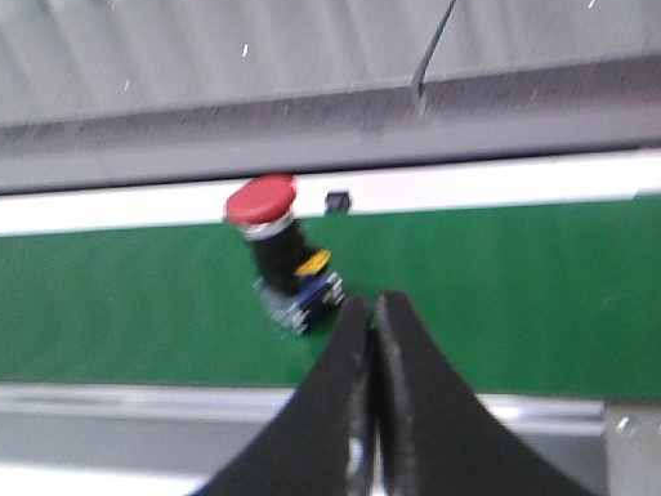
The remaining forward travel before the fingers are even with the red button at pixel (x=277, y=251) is 6.9 inches.
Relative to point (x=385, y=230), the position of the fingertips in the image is lower.
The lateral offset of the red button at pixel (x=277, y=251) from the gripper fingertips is 1.9 inches to the left.
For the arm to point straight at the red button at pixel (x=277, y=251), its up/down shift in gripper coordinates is 2.9 inches down.
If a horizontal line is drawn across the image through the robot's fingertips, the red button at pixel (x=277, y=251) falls above it.
